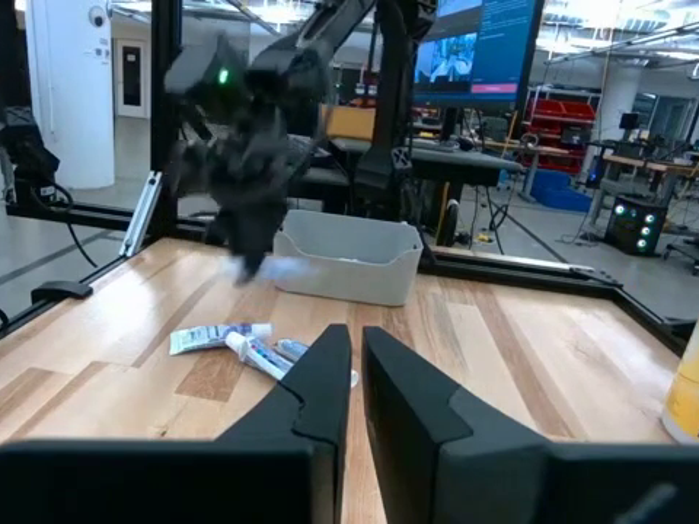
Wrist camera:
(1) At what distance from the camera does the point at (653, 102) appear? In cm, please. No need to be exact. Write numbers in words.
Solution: four hundred eighty-two centimetres
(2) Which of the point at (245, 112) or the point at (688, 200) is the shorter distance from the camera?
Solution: the point at (245, 112)
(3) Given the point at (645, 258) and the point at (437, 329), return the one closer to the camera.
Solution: the point at (437, 329)
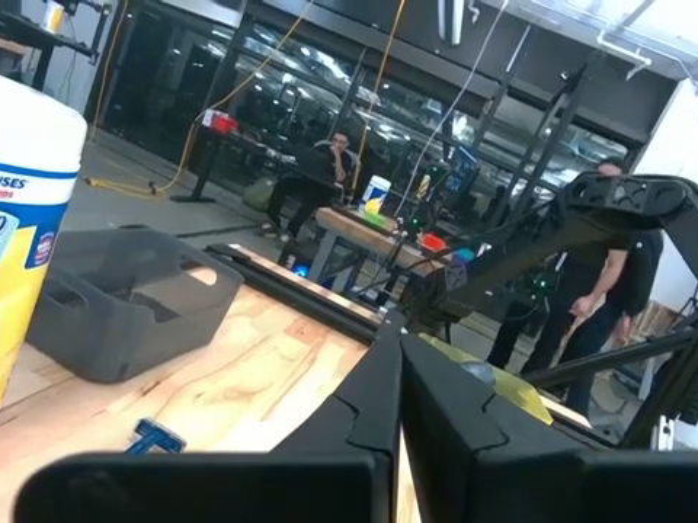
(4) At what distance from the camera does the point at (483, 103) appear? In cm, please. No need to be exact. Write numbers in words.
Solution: three hundred eighty-five centimetres
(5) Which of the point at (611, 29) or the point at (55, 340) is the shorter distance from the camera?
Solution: the point at (55, 340)
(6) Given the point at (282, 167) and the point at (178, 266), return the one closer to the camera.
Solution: the point at (178, 266)
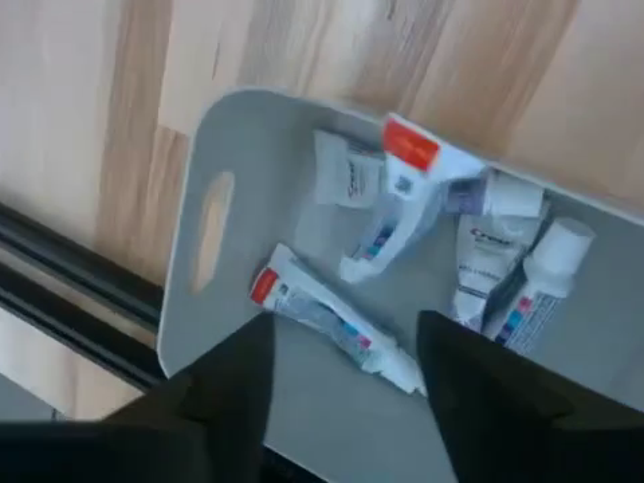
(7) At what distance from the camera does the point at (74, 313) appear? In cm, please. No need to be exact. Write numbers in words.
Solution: twenty-nine centimetres
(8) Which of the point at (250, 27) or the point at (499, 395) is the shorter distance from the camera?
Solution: the point at (499, 395)
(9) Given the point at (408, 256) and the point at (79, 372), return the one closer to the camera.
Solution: the point at (408, 256)
